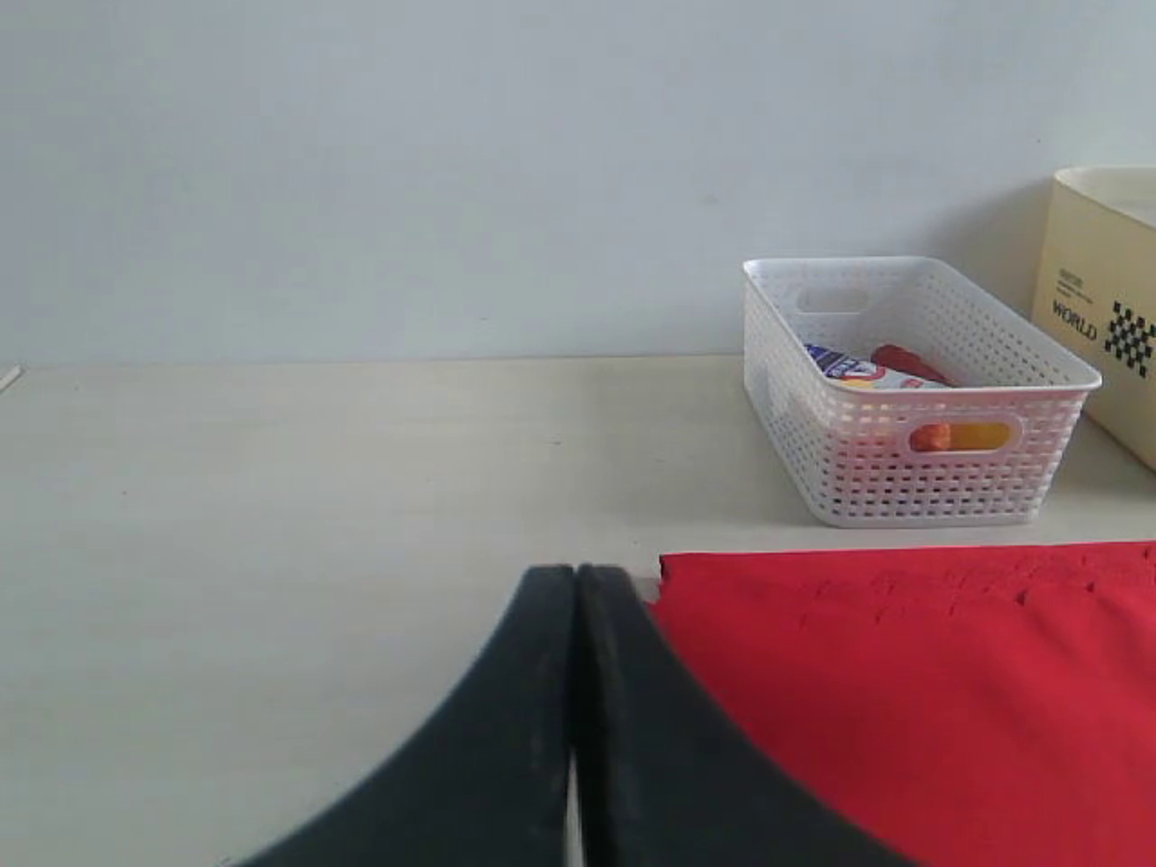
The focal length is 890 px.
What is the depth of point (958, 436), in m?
0.46
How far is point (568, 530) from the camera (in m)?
0.48
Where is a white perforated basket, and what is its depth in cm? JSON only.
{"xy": [840, 438], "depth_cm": 45.4}
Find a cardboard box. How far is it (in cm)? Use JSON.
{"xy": [1097, 266], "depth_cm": 57.5}
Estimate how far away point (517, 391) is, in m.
0.64
